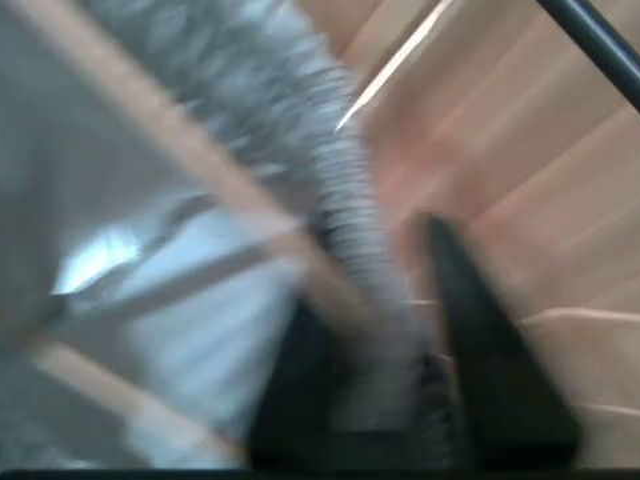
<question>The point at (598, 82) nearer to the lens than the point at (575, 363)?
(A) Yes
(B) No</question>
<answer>A</answer>
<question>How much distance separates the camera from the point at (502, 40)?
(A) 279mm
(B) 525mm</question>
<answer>B</answer>
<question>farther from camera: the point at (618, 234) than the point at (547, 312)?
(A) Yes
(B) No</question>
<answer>B</answer>
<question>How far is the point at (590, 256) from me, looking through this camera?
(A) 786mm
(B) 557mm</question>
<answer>B</answer>
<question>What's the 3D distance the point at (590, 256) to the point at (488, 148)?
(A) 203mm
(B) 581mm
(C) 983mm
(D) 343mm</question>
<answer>A</answer>
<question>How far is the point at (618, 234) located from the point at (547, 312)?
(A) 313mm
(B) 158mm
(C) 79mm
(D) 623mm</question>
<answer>B</answer>
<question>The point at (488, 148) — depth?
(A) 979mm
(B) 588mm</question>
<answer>B</answer>
